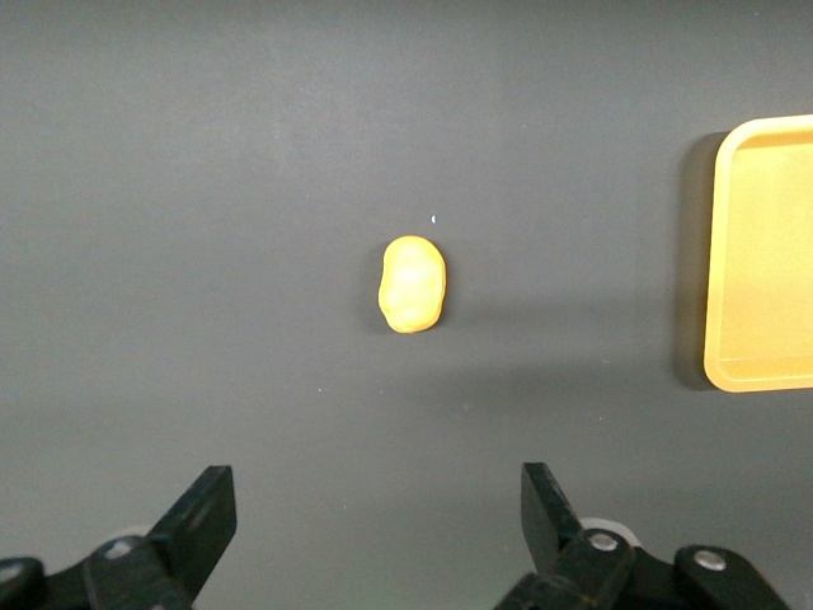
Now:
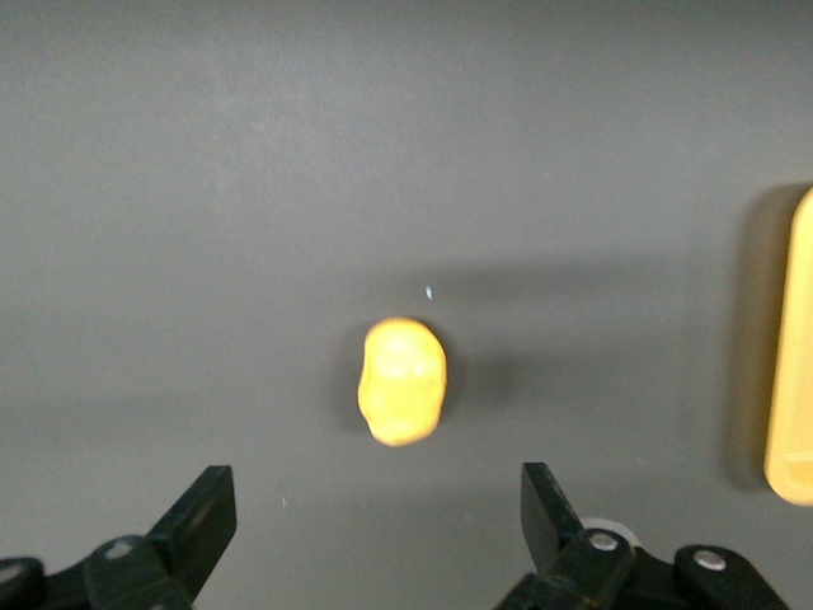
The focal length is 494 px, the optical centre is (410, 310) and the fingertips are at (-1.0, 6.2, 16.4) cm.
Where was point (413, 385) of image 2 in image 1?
[421, 284]
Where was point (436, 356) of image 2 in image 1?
[438, 263]
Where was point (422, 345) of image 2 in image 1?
[428, 253]
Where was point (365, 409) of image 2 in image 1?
[383, 304]
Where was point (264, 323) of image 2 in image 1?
[307, 242]
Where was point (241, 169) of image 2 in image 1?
[292, 123]
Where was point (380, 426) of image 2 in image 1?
[395, 316]
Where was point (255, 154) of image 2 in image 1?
[303, 112]
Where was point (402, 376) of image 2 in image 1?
[412, 277]
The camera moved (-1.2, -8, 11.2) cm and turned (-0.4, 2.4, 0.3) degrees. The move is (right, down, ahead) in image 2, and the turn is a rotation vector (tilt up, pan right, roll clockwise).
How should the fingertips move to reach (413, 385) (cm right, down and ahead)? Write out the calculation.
In image 1: (421, 284)
Lens distortion: small
Without the rotation = (421, 284) rotated by (0.4, -2.4, -0.3) degrees = (400, 281)
Parallax in y = 281 - 385 = -104 px
Pixels from centre = 281 - 310 = -29 px
Depth = (focal length * move down - pixels from centre * move ahead) / parallax = (494 * (-8) - (-29) * 11.2) / (-104) = (-3952 - (-324.8)) / (-104) = -3627.2 / (-104) = 34.9 cm
Right of the camera = (x - centre x) * depth / focal length = (413 - 410) * 34.9 / 494 = 0.2 cm
Down from the camera = (y - centre y) * depth / focal length = (385 - 310) * 34.9 / 494 = 5.3 cm
From the fingertips = (right, down, depth) - fingertips = (0.2, 5.3, 34.9) - (-1.0, 6.2, 16.4) = (1.2, -0.9, 18.5) cm
Between the fingers? no
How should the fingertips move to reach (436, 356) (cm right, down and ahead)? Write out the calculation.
In image 1: (438, 263)
Lens distortion: small
Without the rotation = (438, 263) rotated by (0.4, -2.4, -0.3) degrees = (417, 259)
Parallax in y = 259 - 356 = -97 px
Pixels from centre = 259 - 310 = -51 px
Depth = (focal length * move down - pixels from centre * move ahead) / parallax = (494 * (-8) - (-51) * 11.2) / (-97) = (-3952 - (-571.2)) / (-97) = -3380.8 / (-97) = 34.9 cm
Right of the camera = (x - centre x) * depth / focal length = (436 - 410) * 34.9 / 494 = 1.8 cm
Down from the camera = (y - centre y) * depth / focal length = (356 - 310) * 34.9 / 494 = 3.2 cm
From the fingertips = (right, down, depth) - fingertips = (1.8, 3.2, 34.9) - (-1.0, 6.2, 16.4) = (2.8, -3.0, 18.5) cm
Between the fingers? no
